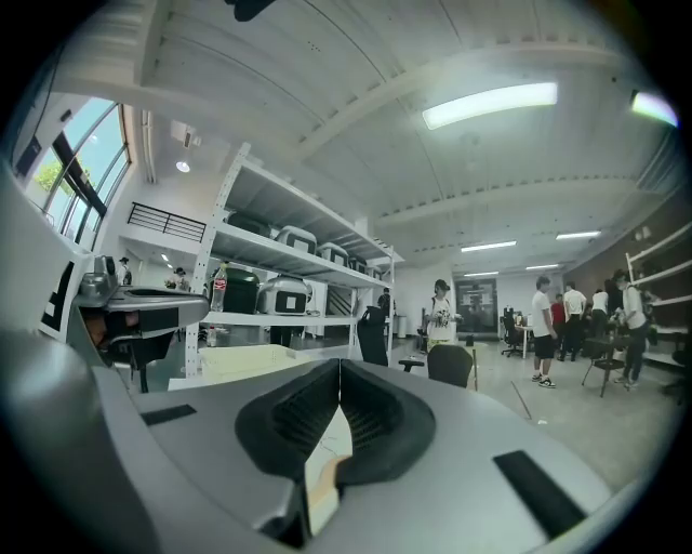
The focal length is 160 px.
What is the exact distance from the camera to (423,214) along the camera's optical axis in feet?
8.035

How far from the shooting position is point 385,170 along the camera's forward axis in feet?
6.140

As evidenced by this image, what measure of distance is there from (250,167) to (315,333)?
3998 mm

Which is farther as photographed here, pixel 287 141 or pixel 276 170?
pixel 276 170

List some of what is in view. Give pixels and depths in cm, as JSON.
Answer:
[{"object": "basket", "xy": [243, 364], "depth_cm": 56.3}]

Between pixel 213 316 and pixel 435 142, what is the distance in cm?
240.0

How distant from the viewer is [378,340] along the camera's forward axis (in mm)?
1425

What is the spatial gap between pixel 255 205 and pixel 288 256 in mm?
528

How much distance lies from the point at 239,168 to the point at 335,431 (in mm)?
1203

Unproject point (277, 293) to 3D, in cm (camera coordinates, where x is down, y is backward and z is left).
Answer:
(9.5, -101.8, 43.4)

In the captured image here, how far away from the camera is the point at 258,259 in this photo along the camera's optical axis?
1199 mm

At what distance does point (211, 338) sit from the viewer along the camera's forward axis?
3.003 feet

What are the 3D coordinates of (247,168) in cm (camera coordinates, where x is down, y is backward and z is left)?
(-63.5, -74.7, 55.3)

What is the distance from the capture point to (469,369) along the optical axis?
44.69 inches

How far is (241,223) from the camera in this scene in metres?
0.869

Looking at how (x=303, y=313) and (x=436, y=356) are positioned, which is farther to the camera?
(x=436, y=356)

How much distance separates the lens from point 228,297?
0.766m

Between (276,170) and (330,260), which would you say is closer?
(330,260)
